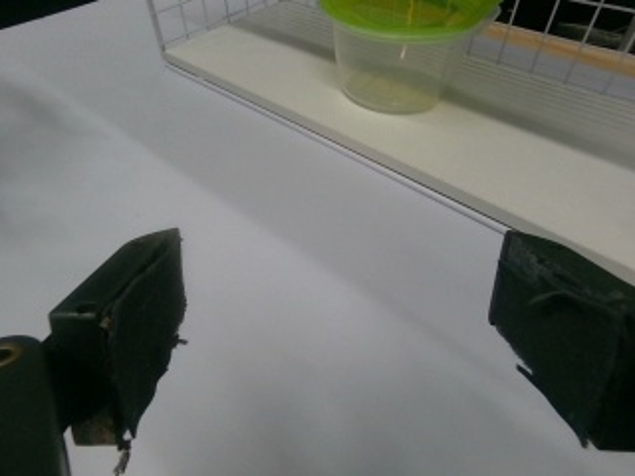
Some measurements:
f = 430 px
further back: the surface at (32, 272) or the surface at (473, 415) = surface at (32, 272)
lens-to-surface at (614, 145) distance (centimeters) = 27.4
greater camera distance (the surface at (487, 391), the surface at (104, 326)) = surface at (487, 391)
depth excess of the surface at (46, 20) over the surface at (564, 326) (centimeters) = 38.8
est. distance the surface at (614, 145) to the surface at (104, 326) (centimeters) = 30.9
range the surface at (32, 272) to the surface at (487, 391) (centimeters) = 23.1
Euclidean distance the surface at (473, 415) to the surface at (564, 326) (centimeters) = 11.4
